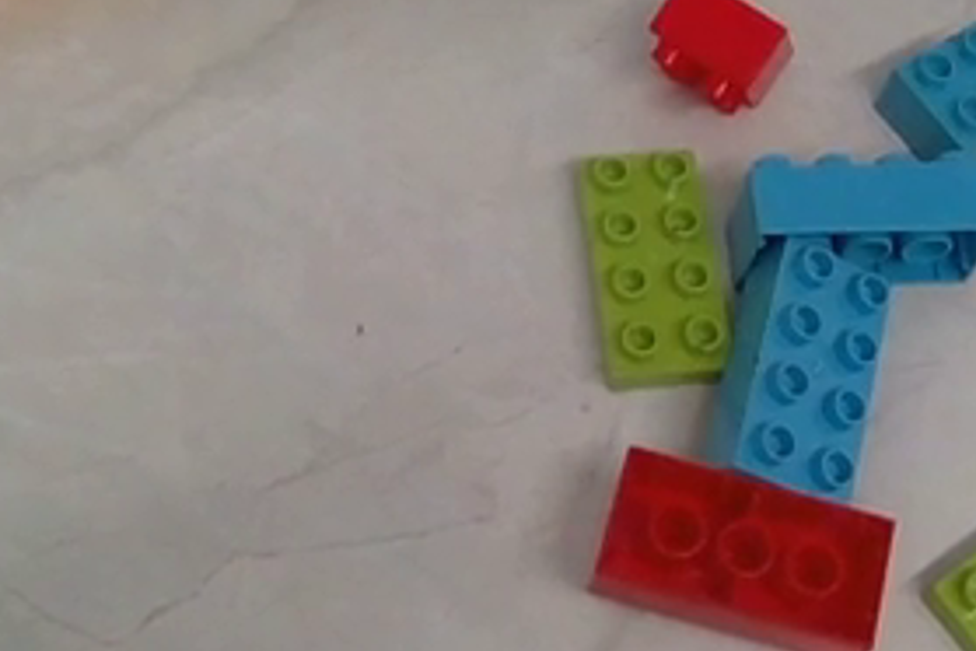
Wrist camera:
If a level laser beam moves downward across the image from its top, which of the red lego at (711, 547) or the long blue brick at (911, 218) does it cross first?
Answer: the long blue brick
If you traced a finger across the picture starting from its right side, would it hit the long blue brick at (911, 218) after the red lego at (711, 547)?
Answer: no
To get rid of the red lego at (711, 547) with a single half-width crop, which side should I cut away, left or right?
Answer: right
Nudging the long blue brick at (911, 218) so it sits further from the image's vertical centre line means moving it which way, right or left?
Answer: right
